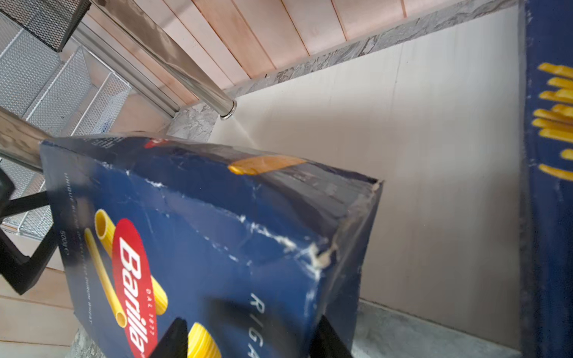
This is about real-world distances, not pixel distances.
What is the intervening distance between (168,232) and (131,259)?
0.04 meters

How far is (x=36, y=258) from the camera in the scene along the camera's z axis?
0.15m

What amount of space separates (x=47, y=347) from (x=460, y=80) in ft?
2.57

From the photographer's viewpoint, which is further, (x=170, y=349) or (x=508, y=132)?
(x=508, y=132)

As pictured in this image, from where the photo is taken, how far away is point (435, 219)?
16.4 cm

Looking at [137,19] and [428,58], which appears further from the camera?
[137,19]

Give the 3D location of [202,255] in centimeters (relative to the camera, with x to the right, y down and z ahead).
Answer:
(-2.8, 2.4, 7.9)

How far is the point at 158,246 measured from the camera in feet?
0.30

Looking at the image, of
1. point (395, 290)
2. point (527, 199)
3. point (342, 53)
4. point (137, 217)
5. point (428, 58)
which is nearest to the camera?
point (137, 217)

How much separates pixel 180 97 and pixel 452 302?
0.68m

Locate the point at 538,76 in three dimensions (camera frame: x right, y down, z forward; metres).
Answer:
(0.110, -0.043, 0.137)

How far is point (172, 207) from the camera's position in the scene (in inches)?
3.23

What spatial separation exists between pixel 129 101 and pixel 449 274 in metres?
0.70

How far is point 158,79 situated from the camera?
60.0 centimetres

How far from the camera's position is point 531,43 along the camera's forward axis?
0.481ft

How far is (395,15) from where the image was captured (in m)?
0.38

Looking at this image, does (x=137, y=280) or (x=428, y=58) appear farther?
(x=428, y=58)

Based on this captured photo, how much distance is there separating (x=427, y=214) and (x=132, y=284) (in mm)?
167

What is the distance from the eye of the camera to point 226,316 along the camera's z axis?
0.08 meters

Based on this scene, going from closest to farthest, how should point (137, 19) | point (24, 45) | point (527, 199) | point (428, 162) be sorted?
point (527, 199)
point (428, 162)
point (137, 19)
point (24, 45)

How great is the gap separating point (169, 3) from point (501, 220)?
0.52 m

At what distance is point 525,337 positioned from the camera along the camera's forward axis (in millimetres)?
107

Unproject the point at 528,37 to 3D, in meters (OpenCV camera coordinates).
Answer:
(0.116, -0.065, 0.150)
